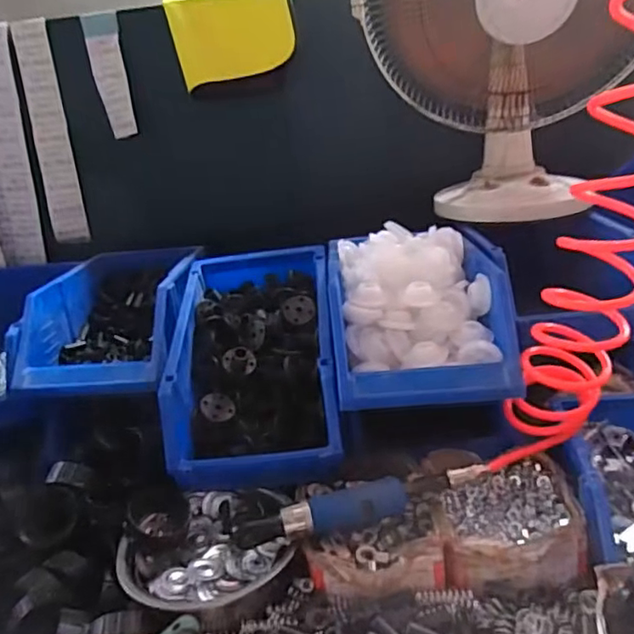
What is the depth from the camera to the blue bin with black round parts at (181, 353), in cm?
78.3
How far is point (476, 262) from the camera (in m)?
0.659
